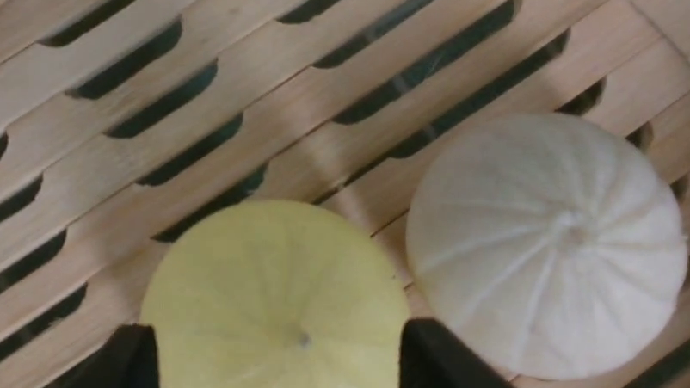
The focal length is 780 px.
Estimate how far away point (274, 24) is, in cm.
18.9
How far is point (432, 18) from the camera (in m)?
0.188
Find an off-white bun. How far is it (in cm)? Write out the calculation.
Position in the image: (545, 246)
Opposite edges: (446, 150), (654, 338)
Size in pixels = √((654 - 446)² + (338 - 150)²) = 280 px
True size ≈ 5.1 cm
Depth = focal length × true size / size in pixels = 780 × 5.1 / 280 = 14.2 cm
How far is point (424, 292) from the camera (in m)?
0.158
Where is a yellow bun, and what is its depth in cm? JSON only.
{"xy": [274, 336], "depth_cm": 13.9}
